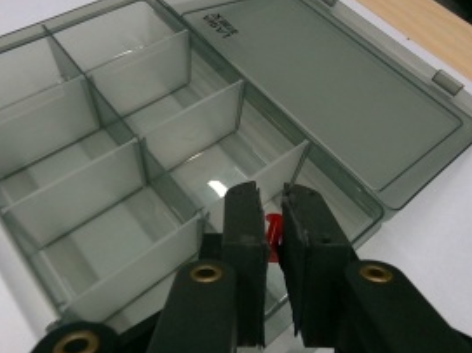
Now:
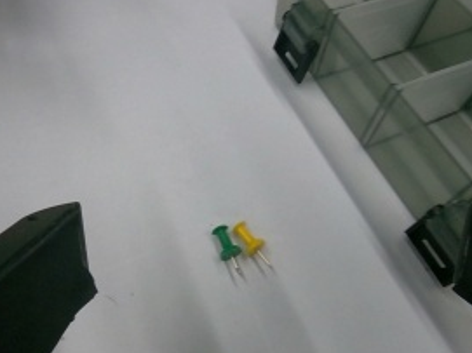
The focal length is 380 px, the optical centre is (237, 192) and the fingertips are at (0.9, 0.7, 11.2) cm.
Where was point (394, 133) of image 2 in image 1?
[28, 248]
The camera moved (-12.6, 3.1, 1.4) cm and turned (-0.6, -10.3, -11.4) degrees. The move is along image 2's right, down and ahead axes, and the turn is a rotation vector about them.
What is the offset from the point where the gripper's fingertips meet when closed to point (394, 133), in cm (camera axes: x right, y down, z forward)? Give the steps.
Match in image 1: (28, 248)
Lens distortion: small
With the camera's turn undone = (28, 248) rotated by (0.6, 10.3, 11.4) degrees = (104, 207)
Disparity in x = 104 − 394 = -290 px
Pixels from centre = 104 − 237 = -133 px
Depth = (focal length × move right − pixels from centre × move ahead) / disparity = (380 × (-12.6) − (-133) × 1.4) / (-290) = (-4788 − (-186.2)) / (-290) = -4601.8 / (-290) = 15.9 cm
Right of the camera = (x − centre x) × depth / focal length = (394 − 237) × 15.9 / 380 = 6.6 cm
Down from the camera = (y − centre y) × depth / focal length = (133 − 192) × 15.9 / 380 = -2.5 cm
From the fingertips = (right, down, depth) − fingertips = (6.6, -2.5, 15.9) − (0.9, 0.7, 11.2) = (5.7, -3.2, 4.7) cm
Between the fingers? no
